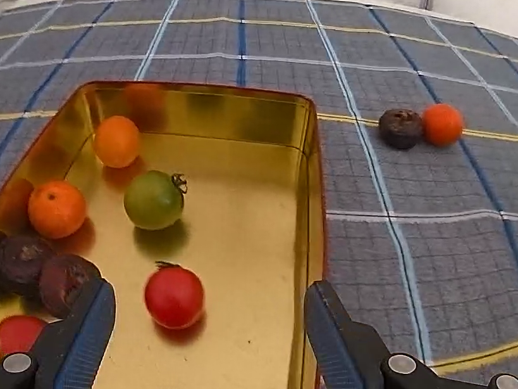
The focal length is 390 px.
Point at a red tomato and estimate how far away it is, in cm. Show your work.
Position in the image: (172, 294)
Edge pixels: (144, 296), (203, 296)
Size in pixels = 203 - 144 = 59 px
Physical size ≈ 2.9 cm
Distance from the camera = focal length × physical size / size in pixels = 390 × 2.9 / 59 = 19.2 cm
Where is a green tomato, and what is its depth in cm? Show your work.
Position in the image: (154, 197)
Edge pixels: (124, 196), (183, 204)
Size in pixels = √((183 - 124)² + (204 - 196)²) = 60 px
Physical size ≈ 3.5 cm
Distance from the camera = focal length × physical size / size in pixels = 390 × 3.5 / 60 = 22.8 cm
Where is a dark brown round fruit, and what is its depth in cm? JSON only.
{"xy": [400, 125], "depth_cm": 28.7}
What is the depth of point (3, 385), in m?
0.064
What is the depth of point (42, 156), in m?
0.240
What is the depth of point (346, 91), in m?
0.357
